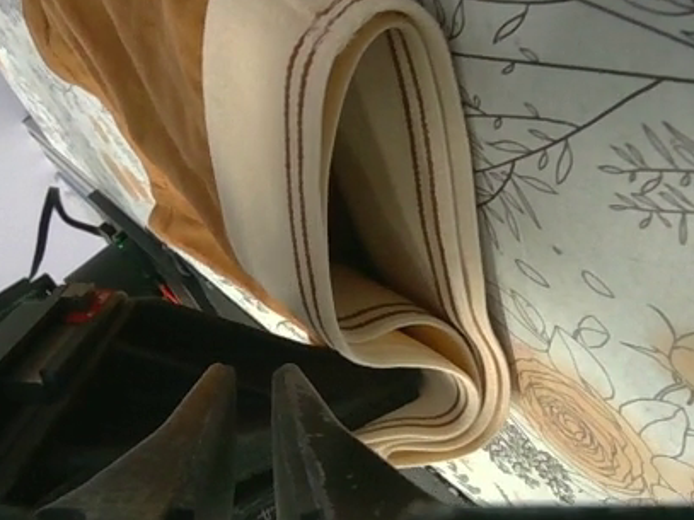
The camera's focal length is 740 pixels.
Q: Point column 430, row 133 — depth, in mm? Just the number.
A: 125
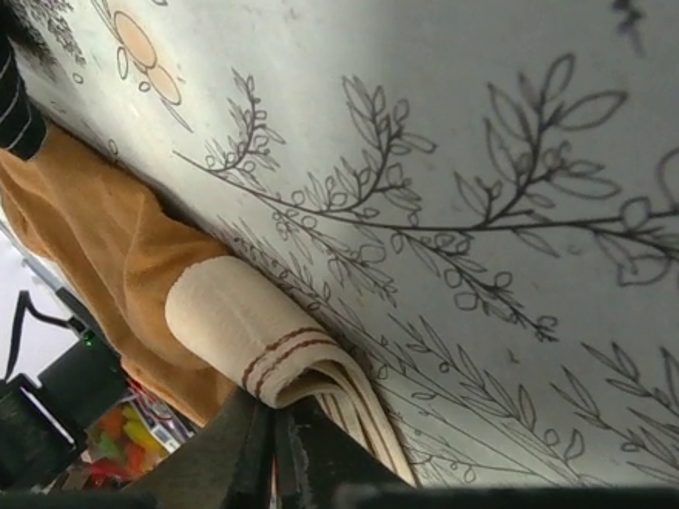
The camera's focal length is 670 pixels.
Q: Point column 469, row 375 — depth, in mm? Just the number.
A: 96
